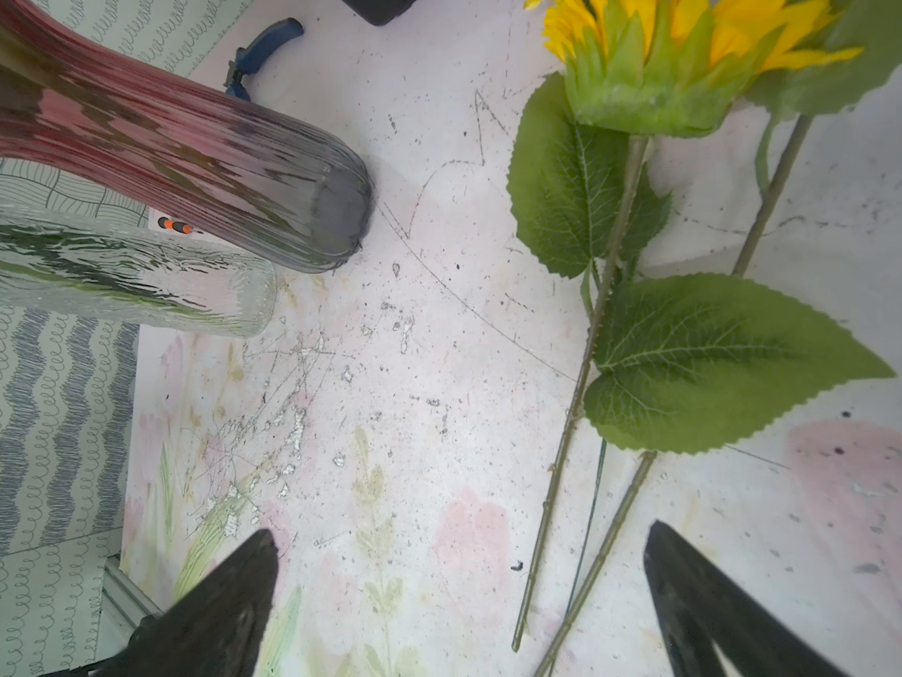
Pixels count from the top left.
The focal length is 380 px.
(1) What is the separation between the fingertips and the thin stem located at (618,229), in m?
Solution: roughly 0.133 metres
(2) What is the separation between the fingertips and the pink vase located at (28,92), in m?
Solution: roughly 0.247 metres
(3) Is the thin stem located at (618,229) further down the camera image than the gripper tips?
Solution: no
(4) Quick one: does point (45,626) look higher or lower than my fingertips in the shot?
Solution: lower
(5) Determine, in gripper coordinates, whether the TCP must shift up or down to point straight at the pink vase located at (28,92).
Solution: up
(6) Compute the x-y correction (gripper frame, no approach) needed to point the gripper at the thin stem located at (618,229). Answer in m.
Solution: right 0.068 metres / up 0.052 metres
